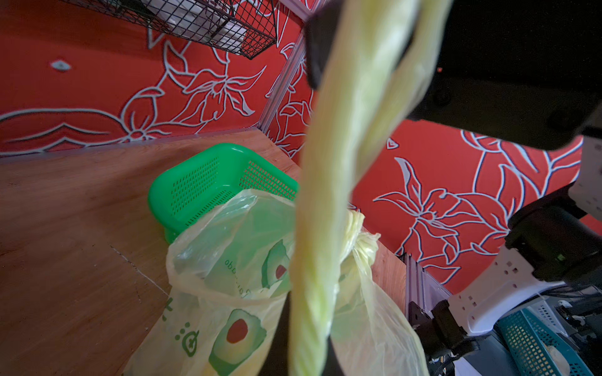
Can you tell how far the spot at pixel (276, 156) is from the camera?
(A) 0.74 metres (B) 1.13 metres
(A)
how far away is the spot at pixel (305, 306) from the camera in this shot
(A) 0.15 metres (B) 0.08 metres
(B)
Tell me by how much the spot at pixel (81, 135) is farther from the camera than the spot at pixel (103, 280).
(A) 0.07 metres (B) 0.05 metres (C) 0.11 metres
(C)
